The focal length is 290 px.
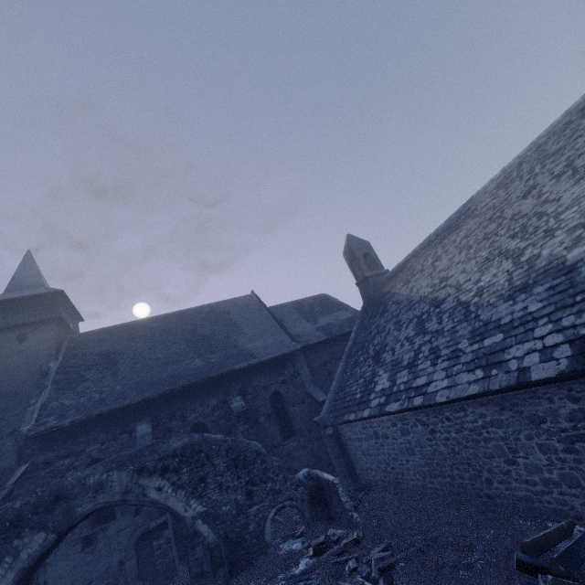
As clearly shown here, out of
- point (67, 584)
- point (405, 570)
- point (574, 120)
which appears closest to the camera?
point (405, 570)

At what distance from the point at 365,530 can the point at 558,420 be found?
594 centimetres

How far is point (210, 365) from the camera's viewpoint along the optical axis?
53.6 ft

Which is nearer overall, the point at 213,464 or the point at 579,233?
the point at 579,233

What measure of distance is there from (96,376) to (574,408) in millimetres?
18683

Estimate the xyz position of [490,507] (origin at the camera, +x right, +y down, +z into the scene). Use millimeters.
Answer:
(4747, 5163, 7016)

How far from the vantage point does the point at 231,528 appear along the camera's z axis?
9.45 metres

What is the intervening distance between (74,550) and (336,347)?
15230 mm

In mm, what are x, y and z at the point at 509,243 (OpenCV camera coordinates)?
(6285, -1416, 8469)

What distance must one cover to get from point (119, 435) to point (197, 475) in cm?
597

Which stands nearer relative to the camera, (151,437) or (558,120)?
(558,120)

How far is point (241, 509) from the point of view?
9.73 meters

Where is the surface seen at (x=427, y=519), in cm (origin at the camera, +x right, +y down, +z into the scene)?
(344, 580, 746)

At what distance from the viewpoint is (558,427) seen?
562 centimetres

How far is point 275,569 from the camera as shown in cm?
861

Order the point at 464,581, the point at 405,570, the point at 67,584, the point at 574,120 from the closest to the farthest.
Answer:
the point at 464,581 → the point at 405,570 → the point at 574,120 → the point at 67,584

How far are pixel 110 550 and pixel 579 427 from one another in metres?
16.0

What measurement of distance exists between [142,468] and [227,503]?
3.02 m

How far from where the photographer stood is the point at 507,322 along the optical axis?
23.1ft

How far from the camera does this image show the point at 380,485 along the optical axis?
35.7 ft

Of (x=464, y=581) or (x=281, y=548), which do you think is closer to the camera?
(x=464, y=581)

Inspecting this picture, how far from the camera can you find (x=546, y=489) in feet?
19.9

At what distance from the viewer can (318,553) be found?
8.23 m
